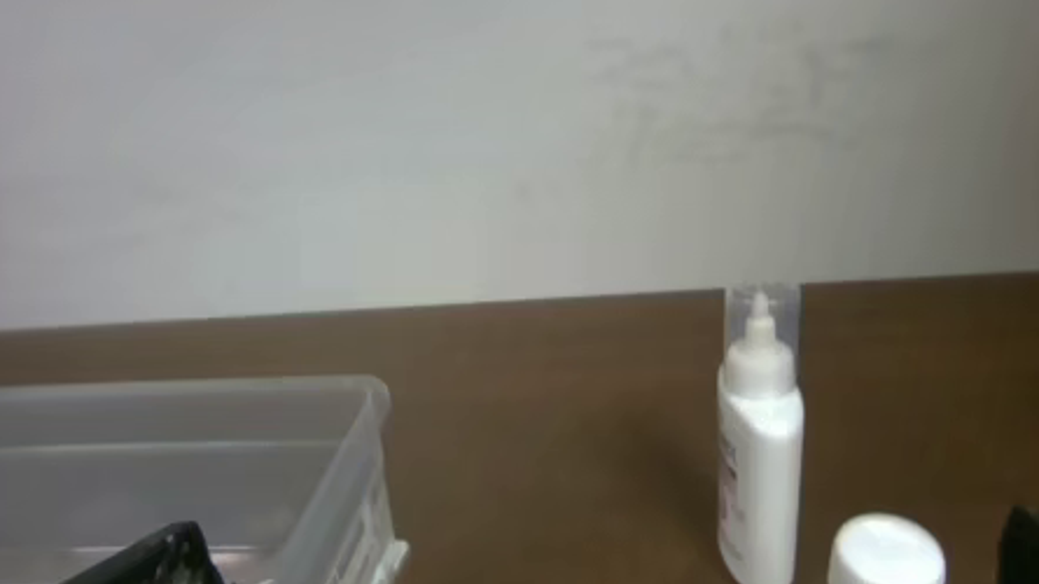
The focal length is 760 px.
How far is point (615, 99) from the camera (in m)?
0.59
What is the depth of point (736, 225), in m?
0.62
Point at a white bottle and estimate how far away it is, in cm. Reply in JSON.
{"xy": [759, 402], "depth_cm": 30.5}
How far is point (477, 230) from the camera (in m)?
0.64
